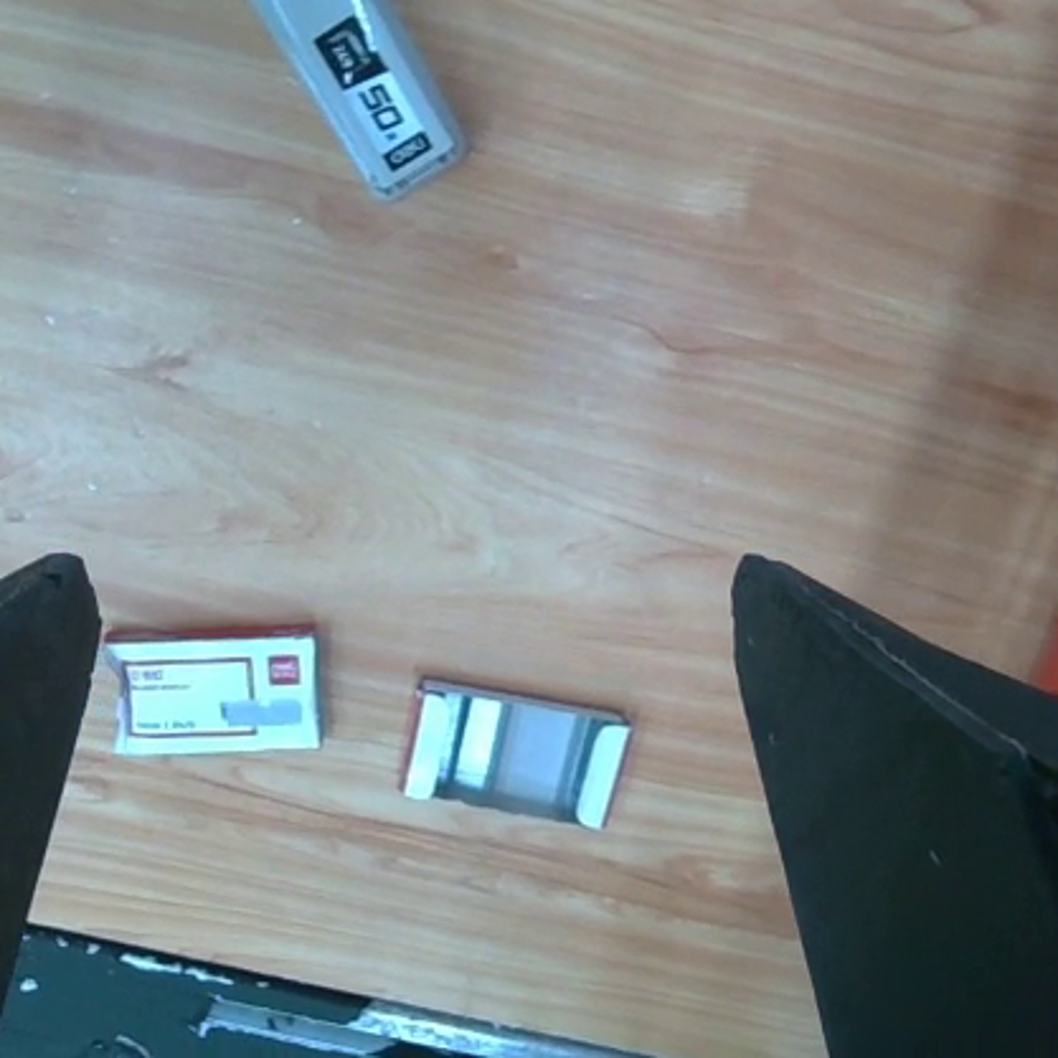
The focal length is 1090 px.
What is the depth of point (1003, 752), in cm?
7.8
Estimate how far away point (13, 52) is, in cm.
32.1
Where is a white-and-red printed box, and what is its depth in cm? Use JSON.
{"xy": [216, 691], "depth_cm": 35.0}
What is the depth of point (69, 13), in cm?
31.9
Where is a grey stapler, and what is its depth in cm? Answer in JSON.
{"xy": [328, 11], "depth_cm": 27.8}
